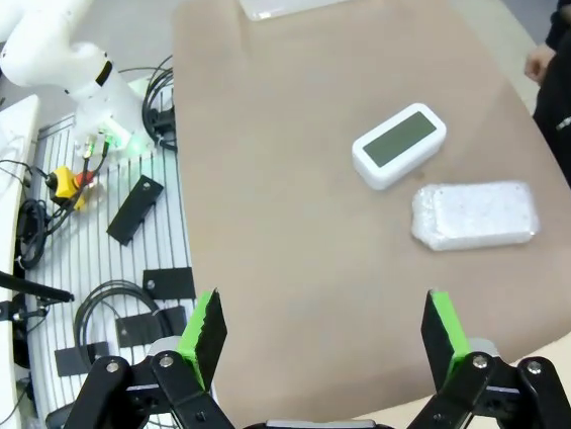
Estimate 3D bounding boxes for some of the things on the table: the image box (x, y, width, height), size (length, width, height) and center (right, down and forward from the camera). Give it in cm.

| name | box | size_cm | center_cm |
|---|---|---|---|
| bubble wrapped package | [412, 181, 128, 70] | [17.3, 8.2, 5.3] | [25.1, 0.8, 44.8] |

